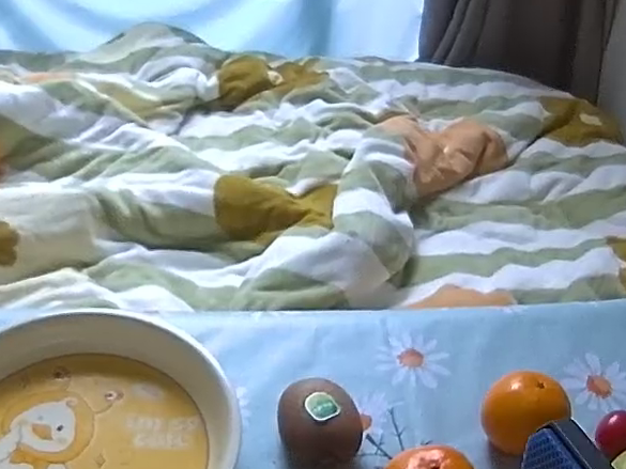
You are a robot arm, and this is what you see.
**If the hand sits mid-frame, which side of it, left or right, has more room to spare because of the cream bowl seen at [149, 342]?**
right

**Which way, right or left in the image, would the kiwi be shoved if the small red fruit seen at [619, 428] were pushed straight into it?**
left

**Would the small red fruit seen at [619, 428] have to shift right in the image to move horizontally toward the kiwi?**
no

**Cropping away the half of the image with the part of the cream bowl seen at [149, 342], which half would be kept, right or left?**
right

